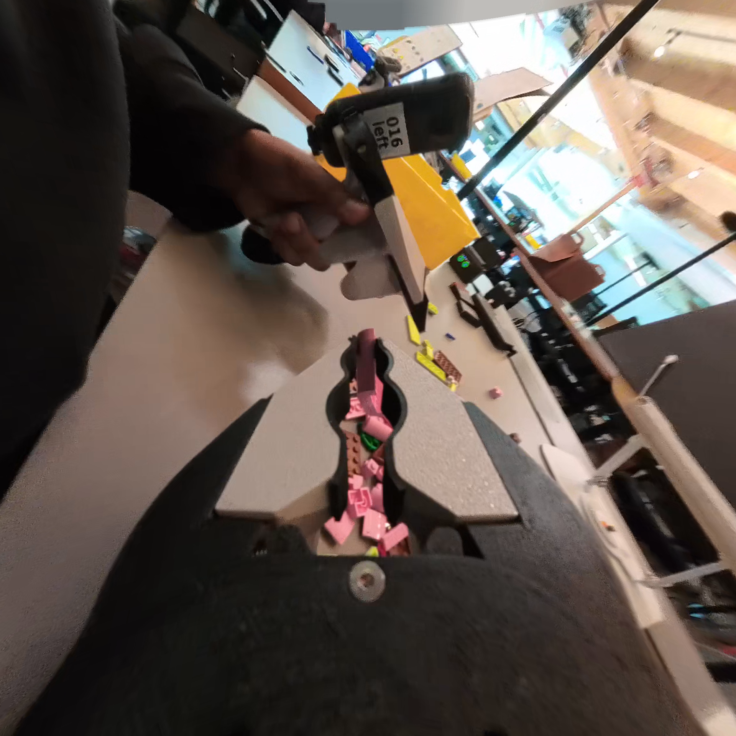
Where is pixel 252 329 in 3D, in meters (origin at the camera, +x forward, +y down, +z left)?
(0.222, -0.028, 0.083)

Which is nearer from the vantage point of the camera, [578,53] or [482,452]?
[482,452]

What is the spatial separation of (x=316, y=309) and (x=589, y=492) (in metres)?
0.51

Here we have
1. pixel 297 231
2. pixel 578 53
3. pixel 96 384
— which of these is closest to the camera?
pixel 96 384

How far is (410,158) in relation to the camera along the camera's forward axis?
0.61 m

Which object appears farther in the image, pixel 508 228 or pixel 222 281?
pixel 508 228

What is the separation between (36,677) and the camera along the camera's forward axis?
0.09 metres

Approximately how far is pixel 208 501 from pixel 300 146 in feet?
1.92

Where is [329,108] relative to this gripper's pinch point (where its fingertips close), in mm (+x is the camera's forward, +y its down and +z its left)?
(84, -185, 29)

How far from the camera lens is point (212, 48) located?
2.881 feet

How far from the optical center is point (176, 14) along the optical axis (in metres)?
0.74

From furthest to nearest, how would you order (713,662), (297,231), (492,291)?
(713,662) → (492,291) → (297,231)

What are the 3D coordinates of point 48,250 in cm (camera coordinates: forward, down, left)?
(12.3, -4.7, 12.7)

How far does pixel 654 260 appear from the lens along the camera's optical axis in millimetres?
4914

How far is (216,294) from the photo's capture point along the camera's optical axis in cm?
21.8

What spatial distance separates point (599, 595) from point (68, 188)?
8.32 inches

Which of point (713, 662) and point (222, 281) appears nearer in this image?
point (222, 281)

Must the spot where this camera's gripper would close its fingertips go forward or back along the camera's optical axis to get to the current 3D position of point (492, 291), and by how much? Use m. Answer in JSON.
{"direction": "forward", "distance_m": 0.617}

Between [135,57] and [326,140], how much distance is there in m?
0.13

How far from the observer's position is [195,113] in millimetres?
205

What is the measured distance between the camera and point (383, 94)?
0.23 m

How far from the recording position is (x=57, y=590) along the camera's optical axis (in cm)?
10.3

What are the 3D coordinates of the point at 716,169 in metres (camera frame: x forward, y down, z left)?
(4.068, -2.614, -4.593)

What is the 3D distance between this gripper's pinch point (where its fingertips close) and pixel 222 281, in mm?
140

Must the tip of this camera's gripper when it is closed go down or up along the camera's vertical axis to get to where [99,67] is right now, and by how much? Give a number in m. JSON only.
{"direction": "up", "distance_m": 0.115}

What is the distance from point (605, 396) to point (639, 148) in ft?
18.67

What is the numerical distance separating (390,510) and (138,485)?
0.387 feet
